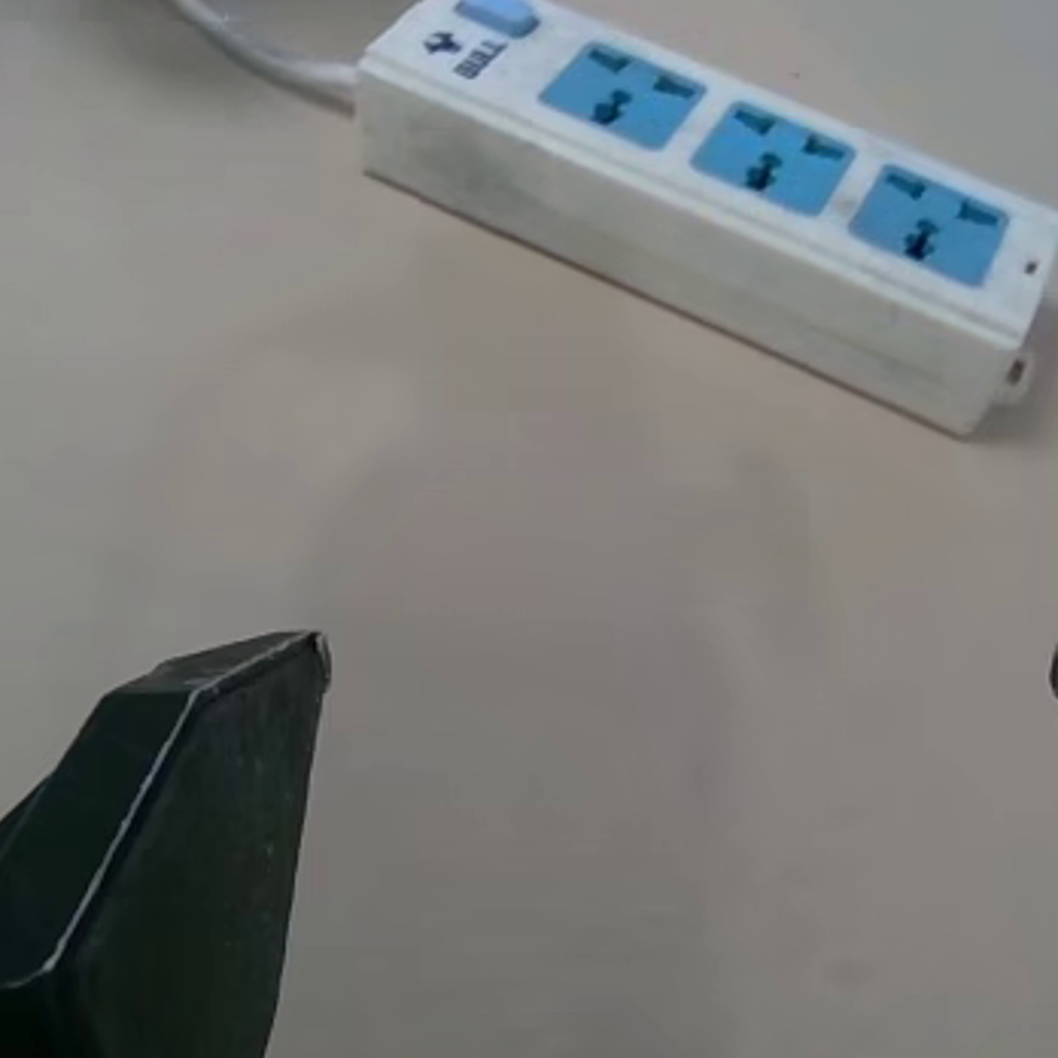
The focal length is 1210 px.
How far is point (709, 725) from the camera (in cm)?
24.5
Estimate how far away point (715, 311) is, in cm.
31.3
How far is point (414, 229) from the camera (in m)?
0.32
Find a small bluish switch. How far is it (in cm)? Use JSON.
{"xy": [487, 7], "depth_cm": 31.1}
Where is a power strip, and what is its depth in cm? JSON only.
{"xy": [840, 250], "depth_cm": 28.5}
